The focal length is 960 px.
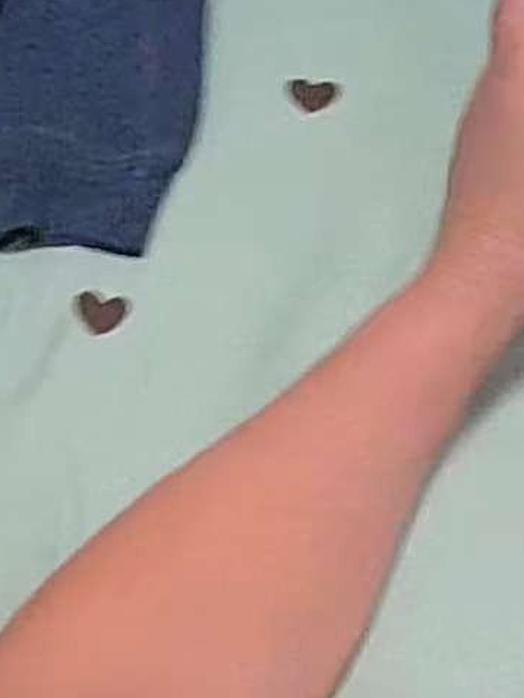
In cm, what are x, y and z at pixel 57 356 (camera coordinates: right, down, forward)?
(-9.2, 0.3, 42.2)

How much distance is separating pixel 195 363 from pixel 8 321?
0.288ft

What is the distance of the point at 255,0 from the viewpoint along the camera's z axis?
1.691ft

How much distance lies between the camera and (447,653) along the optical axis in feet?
1.196

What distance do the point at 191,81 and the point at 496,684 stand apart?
31.8 cm

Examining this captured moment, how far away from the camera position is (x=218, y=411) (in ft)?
1.380

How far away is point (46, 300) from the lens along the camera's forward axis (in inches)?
17.14

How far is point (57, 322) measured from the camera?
43.1cm

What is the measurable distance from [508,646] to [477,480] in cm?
6.5

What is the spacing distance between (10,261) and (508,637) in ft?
0.884

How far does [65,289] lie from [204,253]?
67mm

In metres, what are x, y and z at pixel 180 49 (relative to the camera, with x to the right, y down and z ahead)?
(-0.044, -0.157, 0.505)

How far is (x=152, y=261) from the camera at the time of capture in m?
0.446

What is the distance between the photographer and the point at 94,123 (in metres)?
0.480

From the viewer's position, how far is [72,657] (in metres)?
0.306

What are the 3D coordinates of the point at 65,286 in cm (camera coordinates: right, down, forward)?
(-9.2, -2.9, 44.0)

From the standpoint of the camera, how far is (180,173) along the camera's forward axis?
469mm
